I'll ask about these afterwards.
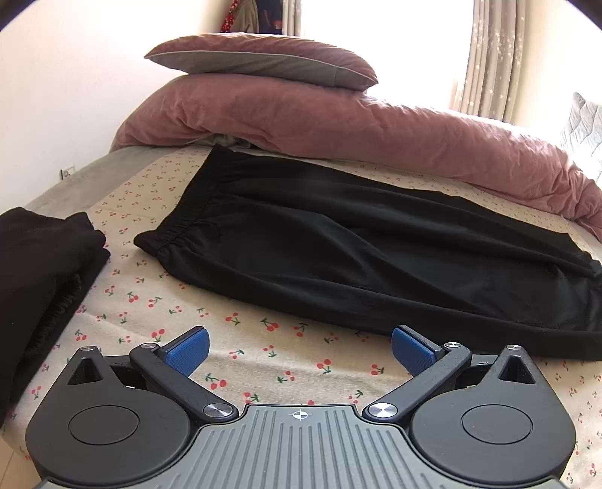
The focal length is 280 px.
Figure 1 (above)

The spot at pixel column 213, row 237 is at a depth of 33.8 centimeters.
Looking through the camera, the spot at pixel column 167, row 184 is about 47.3 centimeters away.
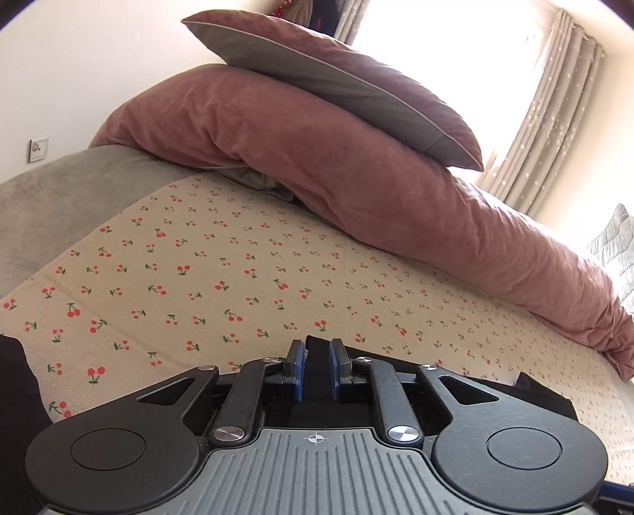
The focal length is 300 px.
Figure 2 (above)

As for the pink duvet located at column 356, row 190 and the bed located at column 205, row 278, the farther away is the pink duvet.
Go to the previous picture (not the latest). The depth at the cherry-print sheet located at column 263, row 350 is 22.5 centimeters.
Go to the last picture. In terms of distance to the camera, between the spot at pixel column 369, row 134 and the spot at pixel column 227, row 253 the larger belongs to the spot at pixel column 369, row 134.
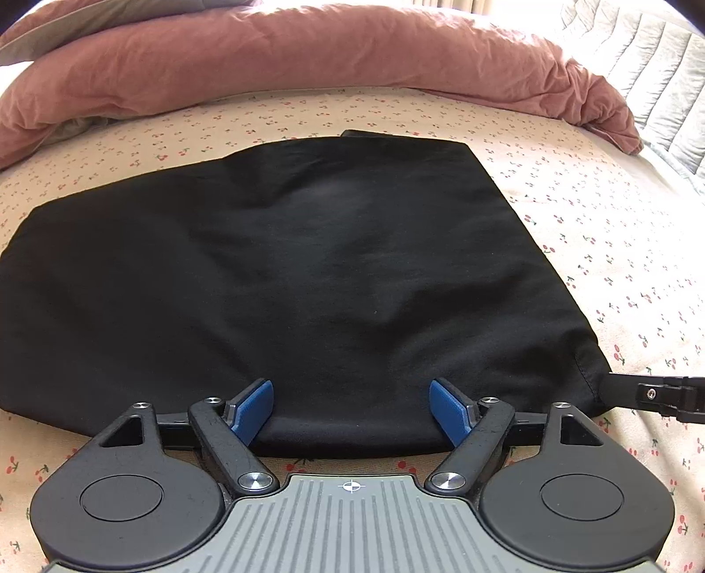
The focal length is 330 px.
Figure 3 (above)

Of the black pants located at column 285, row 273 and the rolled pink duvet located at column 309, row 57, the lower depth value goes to the black pants.
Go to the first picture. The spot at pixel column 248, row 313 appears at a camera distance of 25.8 centimeters.
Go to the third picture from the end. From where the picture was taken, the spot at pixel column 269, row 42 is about 54.5 centimeters away.
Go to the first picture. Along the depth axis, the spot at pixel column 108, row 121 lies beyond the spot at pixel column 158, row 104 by 45.4 centimeters.
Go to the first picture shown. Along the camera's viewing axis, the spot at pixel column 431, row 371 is 7.8 centimeters out.
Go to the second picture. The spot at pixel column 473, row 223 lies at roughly 45.9 centimeters from the camera.
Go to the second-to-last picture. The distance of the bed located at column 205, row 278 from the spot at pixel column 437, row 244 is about 35.7 centimeters.
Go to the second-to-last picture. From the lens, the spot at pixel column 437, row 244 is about 45.9 centimeters away.
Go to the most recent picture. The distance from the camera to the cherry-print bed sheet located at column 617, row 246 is 26.5 centimeters.
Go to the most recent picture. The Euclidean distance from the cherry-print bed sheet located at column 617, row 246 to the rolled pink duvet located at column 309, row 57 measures 48.6 centimeters.
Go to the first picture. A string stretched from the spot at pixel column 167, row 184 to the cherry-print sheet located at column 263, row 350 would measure 39.7 centimeters.
